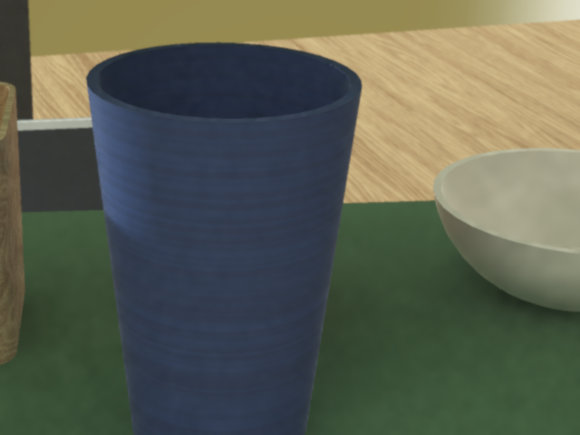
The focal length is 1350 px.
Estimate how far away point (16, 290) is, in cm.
44.7
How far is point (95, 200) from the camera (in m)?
1.38
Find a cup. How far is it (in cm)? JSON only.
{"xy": [222, 227], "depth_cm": 34.3}
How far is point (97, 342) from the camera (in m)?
0.45
